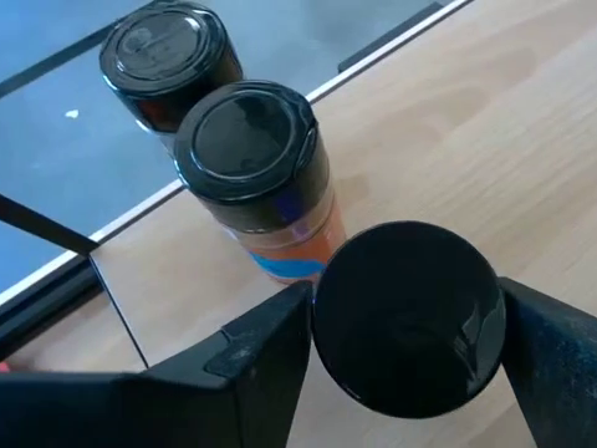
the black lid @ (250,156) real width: 41 mm
